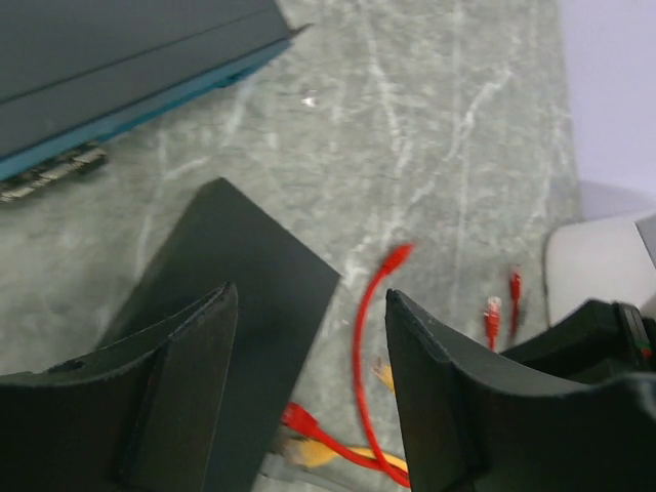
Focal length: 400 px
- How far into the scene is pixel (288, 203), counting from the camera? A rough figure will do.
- about 26 cm
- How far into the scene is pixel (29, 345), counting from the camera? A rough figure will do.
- about 17 cm
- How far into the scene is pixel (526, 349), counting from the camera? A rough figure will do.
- about 22 cm
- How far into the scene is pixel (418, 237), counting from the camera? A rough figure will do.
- about 36 cm
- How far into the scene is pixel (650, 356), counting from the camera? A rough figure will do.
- about 17 cm
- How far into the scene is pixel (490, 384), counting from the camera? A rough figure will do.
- about 6 cm
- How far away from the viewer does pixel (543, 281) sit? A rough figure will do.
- about 54 cm
